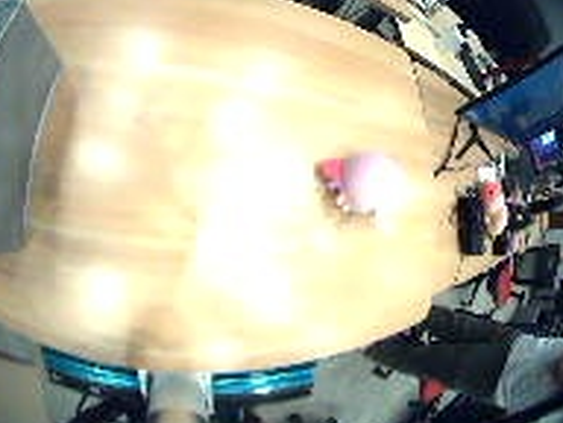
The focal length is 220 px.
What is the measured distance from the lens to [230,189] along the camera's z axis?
32.7 cm

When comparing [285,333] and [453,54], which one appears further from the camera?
[453,54]

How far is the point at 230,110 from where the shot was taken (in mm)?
322

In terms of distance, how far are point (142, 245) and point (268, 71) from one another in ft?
1.169

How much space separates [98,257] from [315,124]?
416mm

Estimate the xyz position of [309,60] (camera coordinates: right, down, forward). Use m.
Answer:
(0.063, -0.300, 0.376)

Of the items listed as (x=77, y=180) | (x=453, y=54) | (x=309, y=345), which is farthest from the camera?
(x=453, y=54)

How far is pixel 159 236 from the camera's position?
29.2cm

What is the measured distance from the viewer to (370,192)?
0.323 metres

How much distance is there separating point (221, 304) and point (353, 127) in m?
0.393

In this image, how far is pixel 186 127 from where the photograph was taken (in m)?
0.299

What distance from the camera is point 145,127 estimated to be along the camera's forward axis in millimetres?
276

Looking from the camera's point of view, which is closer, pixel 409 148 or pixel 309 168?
pixel 309 168

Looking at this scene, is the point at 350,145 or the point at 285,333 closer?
the point at 285,333

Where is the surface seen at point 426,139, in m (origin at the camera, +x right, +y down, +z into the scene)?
(0.391, -0.168, 0.506)

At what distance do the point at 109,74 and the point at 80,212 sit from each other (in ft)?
0.741

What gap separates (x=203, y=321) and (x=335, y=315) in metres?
0.227

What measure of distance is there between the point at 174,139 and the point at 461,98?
3.590 feet

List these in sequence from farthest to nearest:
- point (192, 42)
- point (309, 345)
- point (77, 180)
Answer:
point (309, 345)
point (192, 42)
point (77, 180)

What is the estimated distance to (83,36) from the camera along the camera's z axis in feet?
0.698

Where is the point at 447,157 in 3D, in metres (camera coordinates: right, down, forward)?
(0.549, -0.144, 0.614)

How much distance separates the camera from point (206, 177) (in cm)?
31.4

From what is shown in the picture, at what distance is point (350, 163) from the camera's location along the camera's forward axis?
0.347 metres
